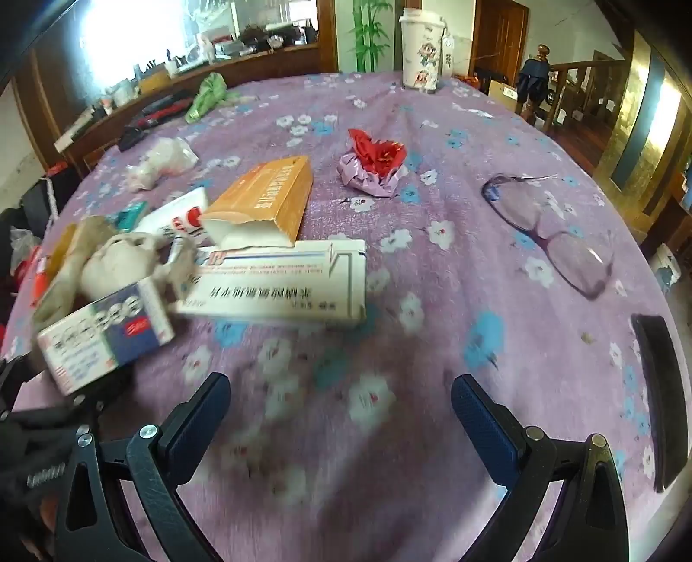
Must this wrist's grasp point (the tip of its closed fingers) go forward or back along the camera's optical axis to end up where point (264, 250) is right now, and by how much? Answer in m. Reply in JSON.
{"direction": "forward", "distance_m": 0.032}

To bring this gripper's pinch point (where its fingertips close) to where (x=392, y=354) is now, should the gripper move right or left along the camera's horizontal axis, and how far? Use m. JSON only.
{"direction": "right", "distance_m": 0.024}

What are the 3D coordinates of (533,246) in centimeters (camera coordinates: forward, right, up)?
(15.7, 14.3, 3.9)

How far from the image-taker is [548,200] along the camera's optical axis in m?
0.190

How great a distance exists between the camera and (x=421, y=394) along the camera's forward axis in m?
0.116

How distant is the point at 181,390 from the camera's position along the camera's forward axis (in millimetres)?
121

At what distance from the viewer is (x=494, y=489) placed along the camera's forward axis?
8.7 centimetres

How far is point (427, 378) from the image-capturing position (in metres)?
0.120

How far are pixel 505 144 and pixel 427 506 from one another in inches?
14.09

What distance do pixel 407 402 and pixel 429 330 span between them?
3.9 cm

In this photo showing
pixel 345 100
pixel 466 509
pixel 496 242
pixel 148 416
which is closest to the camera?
pixel 466 509

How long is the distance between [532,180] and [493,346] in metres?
0.205

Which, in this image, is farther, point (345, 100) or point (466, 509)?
point (345, 100)

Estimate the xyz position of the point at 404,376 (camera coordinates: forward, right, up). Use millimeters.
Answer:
(121, 30, -37)

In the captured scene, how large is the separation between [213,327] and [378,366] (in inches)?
3.66

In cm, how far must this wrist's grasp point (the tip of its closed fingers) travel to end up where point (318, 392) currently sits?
1.7

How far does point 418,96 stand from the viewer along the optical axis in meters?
0.326

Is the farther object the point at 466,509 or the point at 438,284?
the point at 438,284

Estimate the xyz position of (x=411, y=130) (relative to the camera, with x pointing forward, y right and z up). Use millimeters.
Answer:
(247, 79, 189)

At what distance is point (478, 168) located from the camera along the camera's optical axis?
207 mm

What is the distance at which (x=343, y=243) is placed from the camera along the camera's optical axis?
0.162 m

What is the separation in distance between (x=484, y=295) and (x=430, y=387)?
6.5cm

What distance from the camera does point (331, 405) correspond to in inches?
4.55

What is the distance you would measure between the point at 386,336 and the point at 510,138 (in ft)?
1.058

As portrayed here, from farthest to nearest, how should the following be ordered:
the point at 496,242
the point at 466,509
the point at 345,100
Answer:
the point at 345,100, the point at 496,242, the point at 466,509

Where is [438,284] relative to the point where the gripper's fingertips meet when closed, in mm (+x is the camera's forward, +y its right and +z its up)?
(16, 54, 45)

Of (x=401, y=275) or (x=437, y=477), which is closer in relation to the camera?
(x=437, y=477)
